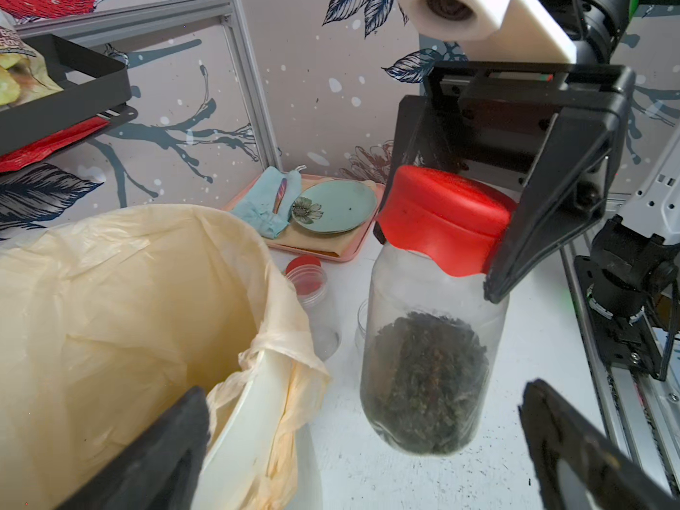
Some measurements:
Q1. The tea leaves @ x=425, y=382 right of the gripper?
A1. yes

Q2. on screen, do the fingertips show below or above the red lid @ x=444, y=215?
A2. below

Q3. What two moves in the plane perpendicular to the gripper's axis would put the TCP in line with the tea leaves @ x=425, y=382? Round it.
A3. 3 cm right, 5 cm down

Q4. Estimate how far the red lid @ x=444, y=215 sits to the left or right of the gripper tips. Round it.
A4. 3 cm right

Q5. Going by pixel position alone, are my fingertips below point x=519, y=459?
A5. no

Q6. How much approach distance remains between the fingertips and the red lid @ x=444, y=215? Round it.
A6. 6 cm

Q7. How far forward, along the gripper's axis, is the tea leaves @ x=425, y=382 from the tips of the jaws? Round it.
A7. 4 cm

